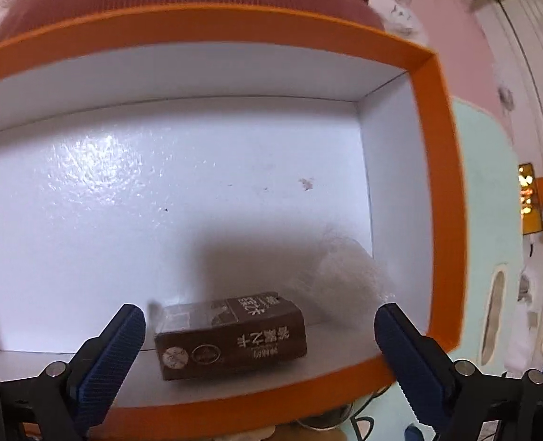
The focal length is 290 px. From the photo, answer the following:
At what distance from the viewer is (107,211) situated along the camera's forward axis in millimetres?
115

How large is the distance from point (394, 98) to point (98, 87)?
131 millimetres

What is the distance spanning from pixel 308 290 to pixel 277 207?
0.146 ft

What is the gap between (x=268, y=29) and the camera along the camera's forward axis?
0.267 feet

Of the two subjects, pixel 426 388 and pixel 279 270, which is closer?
pixel 426 388

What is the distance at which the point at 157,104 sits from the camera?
119 mm

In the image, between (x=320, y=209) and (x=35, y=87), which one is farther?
(x=320, y=209)

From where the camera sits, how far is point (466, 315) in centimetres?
18.3

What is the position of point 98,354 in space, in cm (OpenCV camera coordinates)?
(-5.0, 3.9, 6.8)

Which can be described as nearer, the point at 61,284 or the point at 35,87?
the point at 35,87

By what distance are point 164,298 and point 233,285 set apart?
0.108 ft

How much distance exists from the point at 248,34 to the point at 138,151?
71 millimetres

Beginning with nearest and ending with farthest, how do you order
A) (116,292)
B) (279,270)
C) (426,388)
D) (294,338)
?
(426,388)
(294,338)
(116,292)
(279,270)

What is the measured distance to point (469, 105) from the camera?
186mm

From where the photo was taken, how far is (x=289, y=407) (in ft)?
0.260

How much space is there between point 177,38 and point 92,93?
49 mm

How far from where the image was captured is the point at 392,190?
0.133m

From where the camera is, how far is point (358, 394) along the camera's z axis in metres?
0.084

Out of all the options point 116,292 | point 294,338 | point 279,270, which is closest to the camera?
point 294,338

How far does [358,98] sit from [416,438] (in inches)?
9.65

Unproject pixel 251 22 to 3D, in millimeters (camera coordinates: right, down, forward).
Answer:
(-6, -63, 77)

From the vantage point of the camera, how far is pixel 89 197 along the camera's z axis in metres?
0.113

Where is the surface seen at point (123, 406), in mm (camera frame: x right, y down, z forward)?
(-49, 62, 73)
